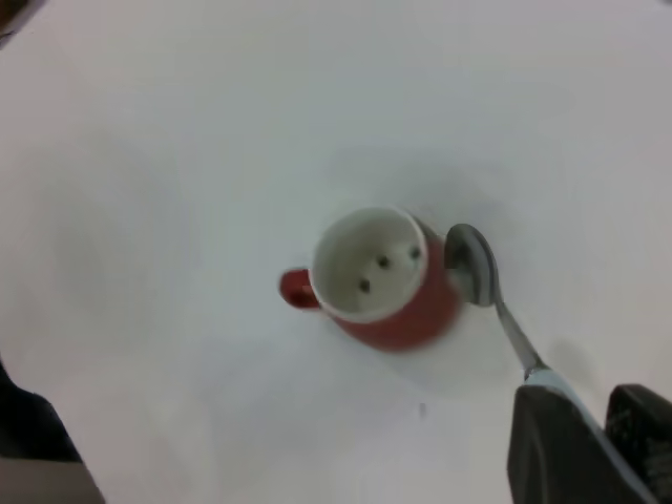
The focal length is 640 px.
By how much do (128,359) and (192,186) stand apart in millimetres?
162

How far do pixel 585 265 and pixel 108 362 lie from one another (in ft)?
1.291

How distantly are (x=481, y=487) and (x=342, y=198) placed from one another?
0.235 metres

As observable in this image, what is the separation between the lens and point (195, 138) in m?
0.597

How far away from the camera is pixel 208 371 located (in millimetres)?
514

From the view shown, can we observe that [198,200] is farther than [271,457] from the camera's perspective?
Yes

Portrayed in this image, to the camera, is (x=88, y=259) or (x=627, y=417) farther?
(x=88, y=259)

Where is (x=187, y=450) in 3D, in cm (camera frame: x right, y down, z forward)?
(-11.2, 15.0, 50.0)

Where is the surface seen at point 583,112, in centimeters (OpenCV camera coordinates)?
(17.6, -10.2, 45.1)

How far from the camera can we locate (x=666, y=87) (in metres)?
0.433

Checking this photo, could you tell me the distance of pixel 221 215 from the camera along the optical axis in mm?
556

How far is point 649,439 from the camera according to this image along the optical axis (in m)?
0.110

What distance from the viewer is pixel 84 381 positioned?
1.846 ft

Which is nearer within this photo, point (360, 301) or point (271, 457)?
point (360, 301)

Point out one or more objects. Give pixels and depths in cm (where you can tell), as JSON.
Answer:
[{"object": "blue spoon", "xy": [494, 299]}, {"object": "red cup", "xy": [368, 268], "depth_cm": 41.1}]

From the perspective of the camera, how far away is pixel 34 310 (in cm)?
61.4

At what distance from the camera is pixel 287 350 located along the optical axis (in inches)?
19.28

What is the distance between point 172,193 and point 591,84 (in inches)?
14.18
